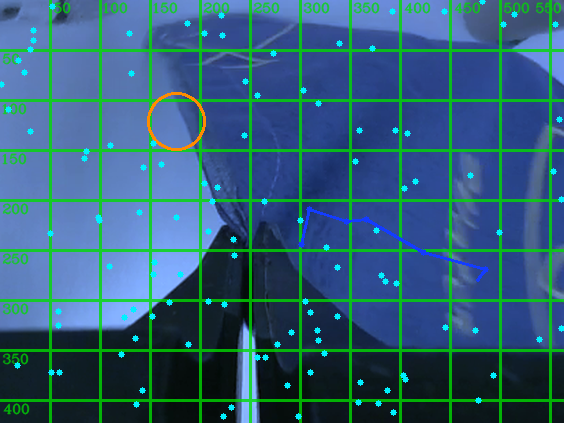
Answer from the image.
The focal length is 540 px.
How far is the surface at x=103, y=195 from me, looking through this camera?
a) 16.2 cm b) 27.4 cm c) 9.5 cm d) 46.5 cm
d)
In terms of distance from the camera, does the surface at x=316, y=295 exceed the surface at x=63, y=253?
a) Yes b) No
b)
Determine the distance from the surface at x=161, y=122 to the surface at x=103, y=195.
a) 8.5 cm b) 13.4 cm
a)
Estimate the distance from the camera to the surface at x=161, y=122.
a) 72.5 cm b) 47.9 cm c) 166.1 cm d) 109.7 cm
b)
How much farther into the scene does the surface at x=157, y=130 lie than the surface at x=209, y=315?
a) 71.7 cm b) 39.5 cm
b)
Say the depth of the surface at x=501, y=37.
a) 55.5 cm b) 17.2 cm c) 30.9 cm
a)
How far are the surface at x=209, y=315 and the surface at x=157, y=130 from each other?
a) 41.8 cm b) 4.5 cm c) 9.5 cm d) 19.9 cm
a)
